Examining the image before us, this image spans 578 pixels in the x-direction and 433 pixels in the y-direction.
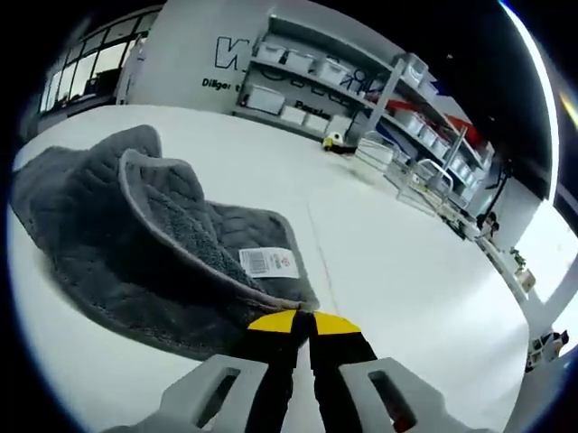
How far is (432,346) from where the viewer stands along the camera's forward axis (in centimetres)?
14.0

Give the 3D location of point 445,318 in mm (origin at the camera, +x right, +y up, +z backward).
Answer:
(202, -130, -183)

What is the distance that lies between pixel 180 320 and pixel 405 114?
9.296 feet

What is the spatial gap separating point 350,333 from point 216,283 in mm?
88

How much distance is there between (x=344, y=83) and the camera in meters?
2.019

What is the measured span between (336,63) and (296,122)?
0.799 meters

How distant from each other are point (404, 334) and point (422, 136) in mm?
2763

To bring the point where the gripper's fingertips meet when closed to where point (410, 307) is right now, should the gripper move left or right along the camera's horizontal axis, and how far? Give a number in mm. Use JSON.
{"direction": "right", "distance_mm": 119}

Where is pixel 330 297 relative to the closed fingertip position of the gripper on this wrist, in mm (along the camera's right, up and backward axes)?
(16, -9, -33)

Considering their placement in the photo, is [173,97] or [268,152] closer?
[268,152]

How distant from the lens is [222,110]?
2.016m

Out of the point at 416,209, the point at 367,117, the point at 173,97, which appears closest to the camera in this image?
the point at 416,209

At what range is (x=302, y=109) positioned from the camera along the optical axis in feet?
7.213

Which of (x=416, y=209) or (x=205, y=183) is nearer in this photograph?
(x=205, y=183)

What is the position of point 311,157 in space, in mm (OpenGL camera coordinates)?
(35, 207, -557)

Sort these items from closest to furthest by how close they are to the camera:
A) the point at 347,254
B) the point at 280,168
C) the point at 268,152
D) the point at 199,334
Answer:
the point at 199,334
the point at 347,254
the point at 280,168
the point at 268,152

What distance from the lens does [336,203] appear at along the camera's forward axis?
1.103ft

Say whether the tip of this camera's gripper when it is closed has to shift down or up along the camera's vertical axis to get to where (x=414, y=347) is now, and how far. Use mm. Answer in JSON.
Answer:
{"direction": "down", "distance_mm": 67}

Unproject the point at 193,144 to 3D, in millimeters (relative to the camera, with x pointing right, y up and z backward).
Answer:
(-219, 166, -326)

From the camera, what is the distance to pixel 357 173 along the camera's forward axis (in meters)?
0.564

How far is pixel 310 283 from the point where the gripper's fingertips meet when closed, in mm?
37

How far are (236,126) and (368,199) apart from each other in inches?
19.72

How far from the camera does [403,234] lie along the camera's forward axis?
0.351 meters

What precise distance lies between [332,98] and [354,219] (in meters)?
2.518

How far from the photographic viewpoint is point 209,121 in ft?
1.813

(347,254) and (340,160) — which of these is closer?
(347,254)

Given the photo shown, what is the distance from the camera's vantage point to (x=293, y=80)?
193.0 cm
